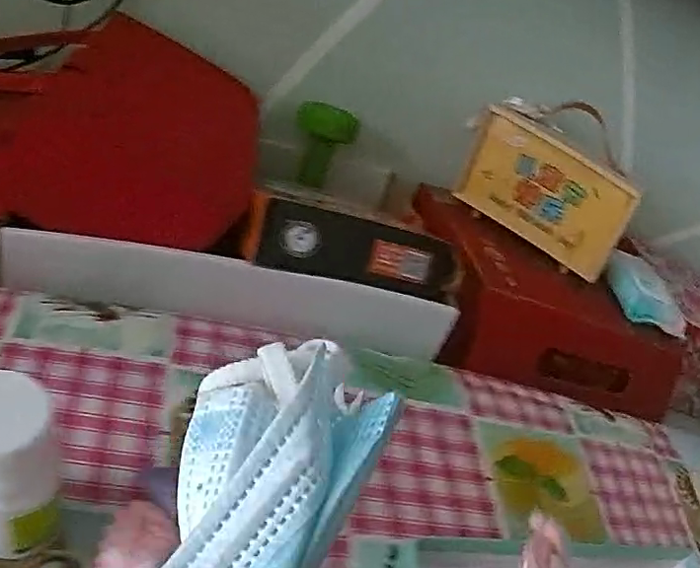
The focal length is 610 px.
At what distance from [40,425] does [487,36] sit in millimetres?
701

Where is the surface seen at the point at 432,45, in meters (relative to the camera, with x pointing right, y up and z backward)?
(0.118, 0.303, -0.725)

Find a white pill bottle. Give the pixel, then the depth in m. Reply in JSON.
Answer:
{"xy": [2, 462], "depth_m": 0.211}

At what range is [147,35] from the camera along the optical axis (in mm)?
622

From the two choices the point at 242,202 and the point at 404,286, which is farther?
the point at 404,286

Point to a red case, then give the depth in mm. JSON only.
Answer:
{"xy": [29, 136], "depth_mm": 426}

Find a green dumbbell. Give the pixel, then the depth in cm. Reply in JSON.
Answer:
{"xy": [325, 139], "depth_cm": 72.4}

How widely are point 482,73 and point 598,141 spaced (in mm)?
199

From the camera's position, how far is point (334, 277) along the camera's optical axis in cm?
52.4

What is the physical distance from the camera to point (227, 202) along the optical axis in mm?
484

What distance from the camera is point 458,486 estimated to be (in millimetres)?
421

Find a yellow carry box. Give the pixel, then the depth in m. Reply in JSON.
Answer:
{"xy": [544, 189], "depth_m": 0.698}

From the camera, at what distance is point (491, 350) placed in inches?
24.23

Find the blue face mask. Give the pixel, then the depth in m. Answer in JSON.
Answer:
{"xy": [245, 521], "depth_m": 0.099}

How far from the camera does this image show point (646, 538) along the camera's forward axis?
459 millimetres

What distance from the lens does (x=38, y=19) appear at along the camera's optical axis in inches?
23.98

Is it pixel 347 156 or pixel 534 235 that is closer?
pixel 534 235

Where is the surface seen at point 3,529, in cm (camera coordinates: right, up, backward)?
(-16.3, -11.2, -23.5)

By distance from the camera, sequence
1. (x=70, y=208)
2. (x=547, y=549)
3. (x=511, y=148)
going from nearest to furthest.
(x=547, y=549), (x=70, y=208), (x=511, y=148)

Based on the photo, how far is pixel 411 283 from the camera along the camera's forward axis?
1.808 ft

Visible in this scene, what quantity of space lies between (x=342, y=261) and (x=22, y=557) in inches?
13.66

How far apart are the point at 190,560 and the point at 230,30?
0.696m

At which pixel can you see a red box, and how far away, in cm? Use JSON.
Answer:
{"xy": [552, 323], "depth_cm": 63.4}
